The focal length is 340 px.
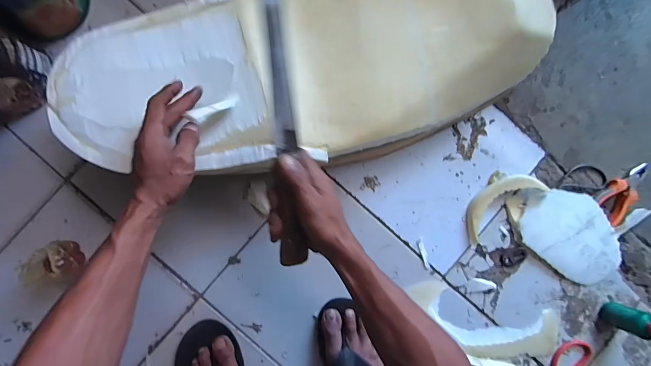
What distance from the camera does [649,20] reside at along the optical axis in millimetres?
632

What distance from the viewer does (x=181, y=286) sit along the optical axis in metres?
0.581

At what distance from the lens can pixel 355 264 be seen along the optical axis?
394mm

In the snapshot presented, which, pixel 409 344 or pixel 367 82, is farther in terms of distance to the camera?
pixel 367 82

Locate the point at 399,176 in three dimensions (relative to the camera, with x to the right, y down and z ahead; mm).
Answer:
(131, -11, 606)

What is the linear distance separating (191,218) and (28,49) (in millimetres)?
355

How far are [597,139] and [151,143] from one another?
742 millimetres

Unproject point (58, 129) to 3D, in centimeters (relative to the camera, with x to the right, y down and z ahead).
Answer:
(-34.8, -7.0, 44.6)

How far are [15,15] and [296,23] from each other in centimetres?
41.5

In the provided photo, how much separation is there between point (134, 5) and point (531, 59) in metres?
0.659

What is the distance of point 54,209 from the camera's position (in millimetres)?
577

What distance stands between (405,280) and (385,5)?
44.5 cm

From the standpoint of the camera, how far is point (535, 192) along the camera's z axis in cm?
60.0

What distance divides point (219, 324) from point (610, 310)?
2.217ft

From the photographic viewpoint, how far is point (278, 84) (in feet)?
1.221

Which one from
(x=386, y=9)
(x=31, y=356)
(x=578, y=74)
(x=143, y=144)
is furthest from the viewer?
(x=578, y=74)

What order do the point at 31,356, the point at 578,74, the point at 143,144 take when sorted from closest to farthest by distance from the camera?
1. the point at 31,356
2. the point at 143,144
3. the point at 578,74

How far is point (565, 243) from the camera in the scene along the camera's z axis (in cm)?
60.2

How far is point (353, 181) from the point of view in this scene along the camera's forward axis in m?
0.601

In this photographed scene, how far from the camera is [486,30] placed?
1.566 feet

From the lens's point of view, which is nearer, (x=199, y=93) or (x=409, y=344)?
(x=409, y=344)

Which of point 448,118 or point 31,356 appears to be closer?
point 31,356

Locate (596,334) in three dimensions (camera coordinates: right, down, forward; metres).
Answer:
(0.485, 0.271, 0.612)
